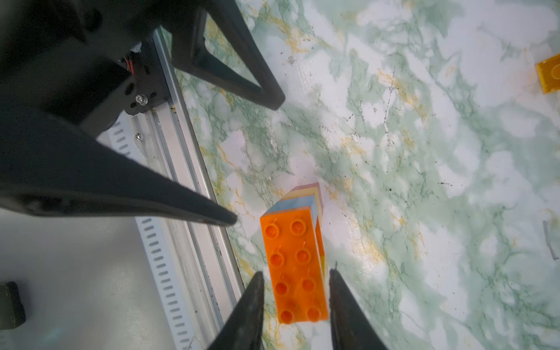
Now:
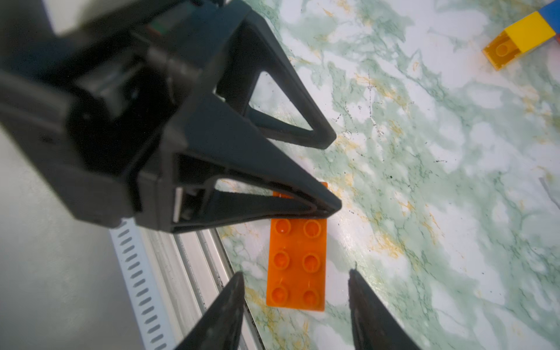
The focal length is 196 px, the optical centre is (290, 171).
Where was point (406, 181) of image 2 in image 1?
[404, 196]
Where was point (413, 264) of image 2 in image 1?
[391, 271]
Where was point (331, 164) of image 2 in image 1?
[333, 165]
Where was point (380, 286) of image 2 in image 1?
[356, 284]
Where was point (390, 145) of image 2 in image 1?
[398, 157]
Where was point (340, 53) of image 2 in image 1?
[367, 40]
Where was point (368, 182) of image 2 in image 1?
[366, 190]
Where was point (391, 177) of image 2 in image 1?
[390, 189]
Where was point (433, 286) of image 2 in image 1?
[404, 293]
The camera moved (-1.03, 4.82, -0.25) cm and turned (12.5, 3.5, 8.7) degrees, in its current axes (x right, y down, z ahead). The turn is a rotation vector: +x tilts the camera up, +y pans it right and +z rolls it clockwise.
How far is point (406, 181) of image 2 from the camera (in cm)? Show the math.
In image 1: (404, 196)
Lens distortion: small
Without the rotation = (404, 196) rotated by (-12.5, -3.5, -8.7) degrees = (399, 222)
Disparity in y = 222 - 181 = 41 px
Pixels from centre = 222 - 171 = 51 px
Depth = (focal length * move down - pixels from centre * move ahead) / disparity = (196 * 4.82 - 51 * (-0.25)) / 41 = (944.72 - (-12.75)) / 41 = 957.47 / 41 = 23.4 cm
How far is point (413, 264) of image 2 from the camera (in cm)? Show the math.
In image 1: (391, 271)
Lens distortion: small, but non-square pixels can throw off triangulation
Estimated depth ~ 22.2 cm
